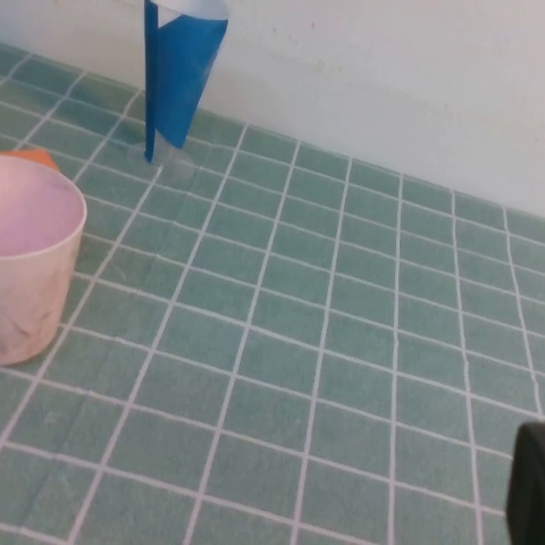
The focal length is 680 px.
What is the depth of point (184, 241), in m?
0.48
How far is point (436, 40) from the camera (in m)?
0.56
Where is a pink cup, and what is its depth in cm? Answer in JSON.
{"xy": [8, 216], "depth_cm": 36.9}
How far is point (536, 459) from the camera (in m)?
0.10
